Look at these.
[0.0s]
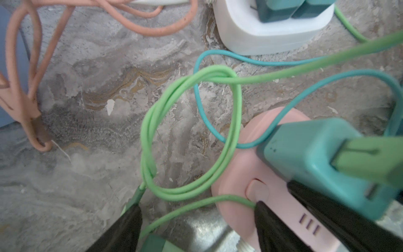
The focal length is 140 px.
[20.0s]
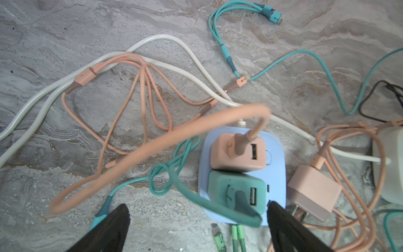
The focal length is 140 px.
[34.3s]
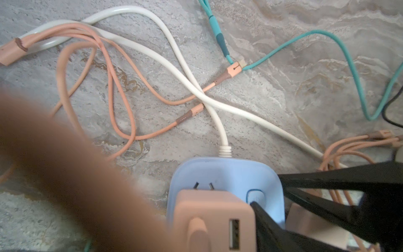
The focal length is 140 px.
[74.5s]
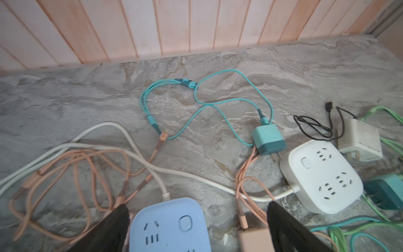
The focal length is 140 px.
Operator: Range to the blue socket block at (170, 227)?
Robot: It's roughly 183 mm from the lens.
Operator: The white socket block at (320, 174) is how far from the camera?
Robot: Estimated at 223 mm.
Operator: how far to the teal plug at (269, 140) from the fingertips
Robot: 191 mm away.
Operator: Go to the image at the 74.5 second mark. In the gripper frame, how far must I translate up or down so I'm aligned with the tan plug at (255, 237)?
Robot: Estimate: 117 mm down.
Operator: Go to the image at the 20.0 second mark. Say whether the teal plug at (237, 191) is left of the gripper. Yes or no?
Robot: No
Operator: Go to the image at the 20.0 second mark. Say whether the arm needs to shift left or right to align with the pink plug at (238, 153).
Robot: Confirmed: right.
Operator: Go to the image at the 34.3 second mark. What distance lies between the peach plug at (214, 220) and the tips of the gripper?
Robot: 30 mm.
